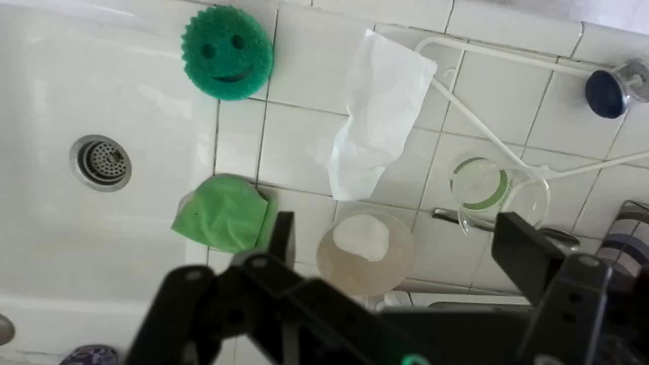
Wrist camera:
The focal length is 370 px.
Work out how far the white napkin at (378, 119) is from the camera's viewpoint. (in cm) 46.2 cm
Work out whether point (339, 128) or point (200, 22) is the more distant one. point (339, 128)
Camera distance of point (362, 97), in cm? 45.4 cm
